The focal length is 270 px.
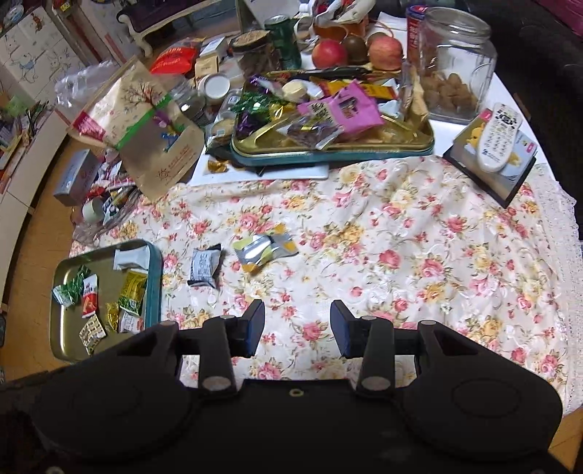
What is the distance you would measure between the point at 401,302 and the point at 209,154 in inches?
14.65

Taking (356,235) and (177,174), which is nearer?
(356,235)

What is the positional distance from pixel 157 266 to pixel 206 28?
239.4 centimetres

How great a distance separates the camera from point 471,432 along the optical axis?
0.035 metres

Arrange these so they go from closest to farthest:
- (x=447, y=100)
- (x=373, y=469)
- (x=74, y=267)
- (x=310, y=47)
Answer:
(x=373, y=469) < (x=447, y=100) < (x=74, y=267) < (x=310, y=47)

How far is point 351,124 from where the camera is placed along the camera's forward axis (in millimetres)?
336

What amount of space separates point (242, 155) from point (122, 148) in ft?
0.679

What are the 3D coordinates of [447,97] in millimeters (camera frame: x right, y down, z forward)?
(243, -233, 351)

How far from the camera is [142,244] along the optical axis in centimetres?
38.2

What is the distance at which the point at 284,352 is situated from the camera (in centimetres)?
29.1

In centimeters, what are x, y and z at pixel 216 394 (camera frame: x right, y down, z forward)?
(-1.8, 3.5, 5.2)

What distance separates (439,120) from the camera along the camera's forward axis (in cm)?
38.1

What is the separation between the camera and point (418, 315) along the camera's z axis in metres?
0.274

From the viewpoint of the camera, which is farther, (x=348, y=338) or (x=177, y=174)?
(x=177, y=174)

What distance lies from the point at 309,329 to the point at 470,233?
0.233m

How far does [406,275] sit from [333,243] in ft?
0.317

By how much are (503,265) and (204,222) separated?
41.9 centimetres

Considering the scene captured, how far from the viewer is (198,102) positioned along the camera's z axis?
0.430 meters

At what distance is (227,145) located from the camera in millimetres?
410

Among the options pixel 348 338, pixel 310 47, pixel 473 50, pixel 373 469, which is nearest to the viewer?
pixel 373 469

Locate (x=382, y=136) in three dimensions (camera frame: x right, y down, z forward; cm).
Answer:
(12.1, -14.8, 35.6)

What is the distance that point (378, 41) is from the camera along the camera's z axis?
407mm

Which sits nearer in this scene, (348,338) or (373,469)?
(373,469)
